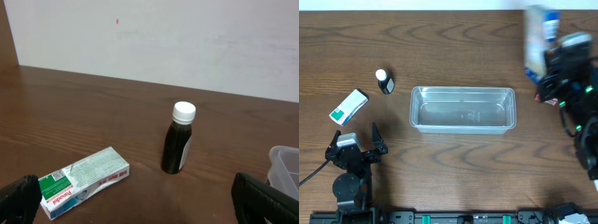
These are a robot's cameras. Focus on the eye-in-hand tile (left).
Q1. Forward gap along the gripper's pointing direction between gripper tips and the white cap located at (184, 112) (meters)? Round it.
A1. ~0.17 m.

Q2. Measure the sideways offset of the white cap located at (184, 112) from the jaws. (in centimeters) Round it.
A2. Right 7 cm.

